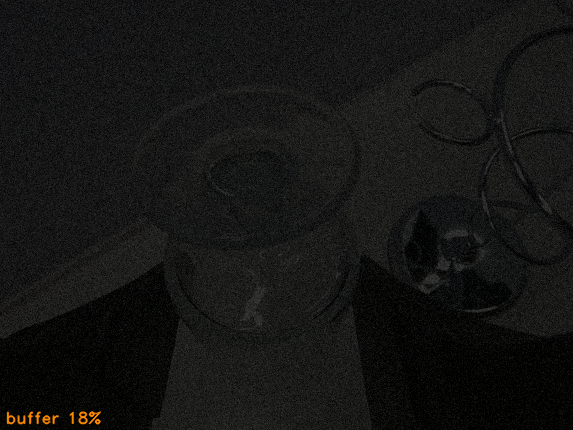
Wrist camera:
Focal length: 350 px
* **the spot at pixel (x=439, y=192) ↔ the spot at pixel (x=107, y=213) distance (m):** 0.393
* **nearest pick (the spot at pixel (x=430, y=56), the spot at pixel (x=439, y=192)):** spot at pixel (x=439, y=192)
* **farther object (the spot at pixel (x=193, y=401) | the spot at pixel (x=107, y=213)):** spot at pixel (x=107, y=213)
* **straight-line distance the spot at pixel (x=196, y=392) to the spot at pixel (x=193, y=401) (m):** 0.008
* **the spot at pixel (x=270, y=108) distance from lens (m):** 0.111
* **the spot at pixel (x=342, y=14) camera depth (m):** 0.385
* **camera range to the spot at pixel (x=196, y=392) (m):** 0.336
